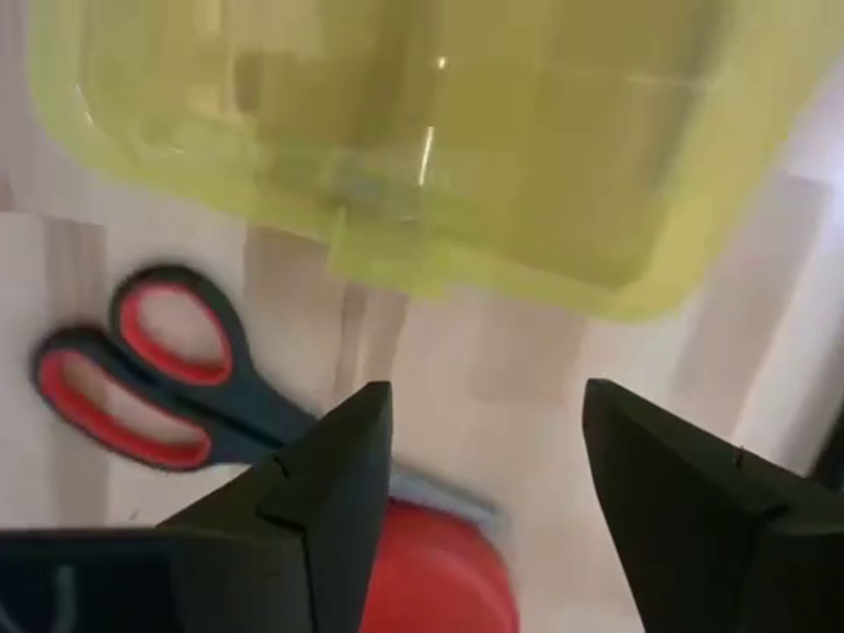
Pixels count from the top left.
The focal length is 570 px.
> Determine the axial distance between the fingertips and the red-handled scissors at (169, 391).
~9.4 cm
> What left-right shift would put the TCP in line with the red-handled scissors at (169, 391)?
11.5 cm to the left
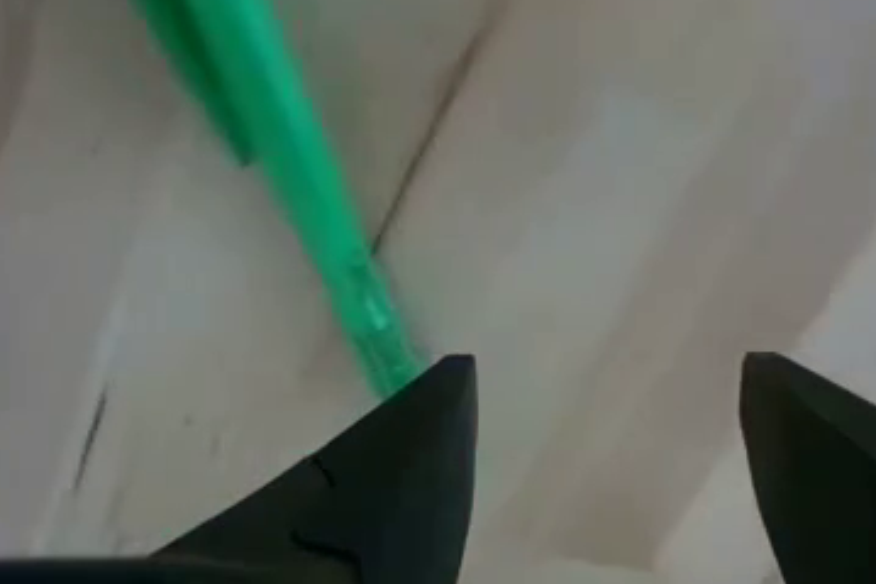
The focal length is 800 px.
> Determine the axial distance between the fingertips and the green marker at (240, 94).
~4.6 cm
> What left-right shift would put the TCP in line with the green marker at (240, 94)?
6.6 cm to the left
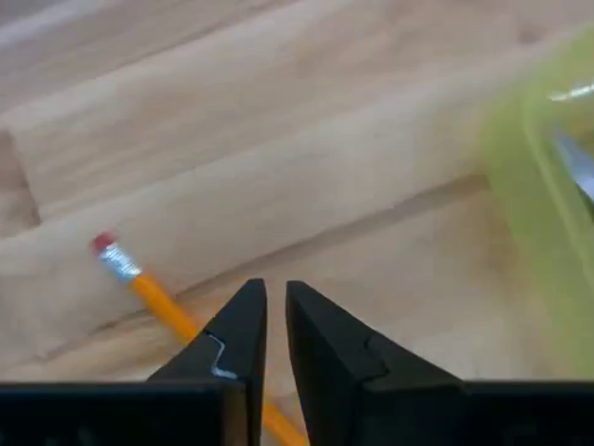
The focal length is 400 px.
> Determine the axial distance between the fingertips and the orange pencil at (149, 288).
~3.1 cm
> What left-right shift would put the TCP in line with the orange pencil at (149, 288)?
4.2 cm to the left
